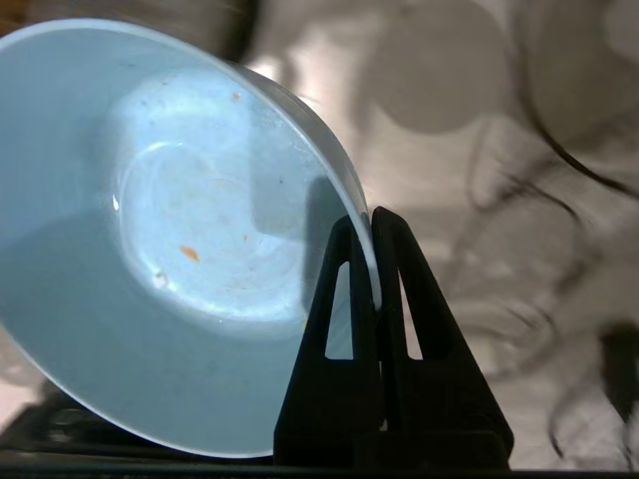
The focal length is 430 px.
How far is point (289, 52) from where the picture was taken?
Around 48.5cm
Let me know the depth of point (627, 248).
Around 51.2cm
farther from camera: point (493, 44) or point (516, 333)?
Point (516, 333)
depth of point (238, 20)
Around 48.1cm
